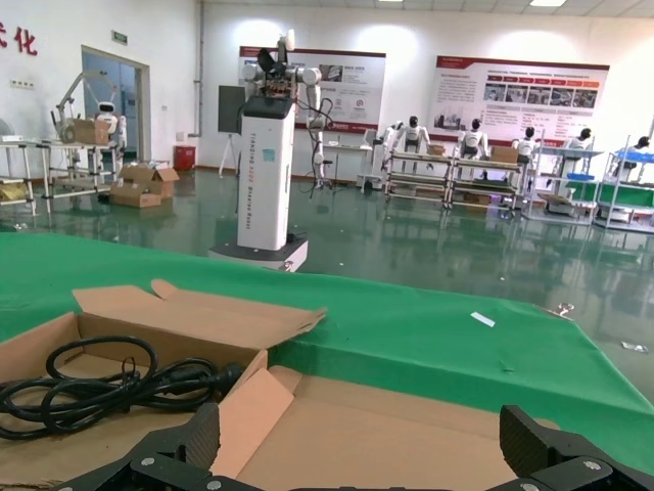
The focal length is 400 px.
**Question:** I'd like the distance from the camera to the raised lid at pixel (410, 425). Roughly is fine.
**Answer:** Roughly 0.41 meters.

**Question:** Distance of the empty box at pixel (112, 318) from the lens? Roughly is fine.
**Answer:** Roughly 0.48 meters.

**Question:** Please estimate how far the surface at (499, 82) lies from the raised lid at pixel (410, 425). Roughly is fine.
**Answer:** Roughly 6.68 meters.

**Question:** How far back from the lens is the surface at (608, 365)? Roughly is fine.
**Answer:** Roughly 0.54 meters.

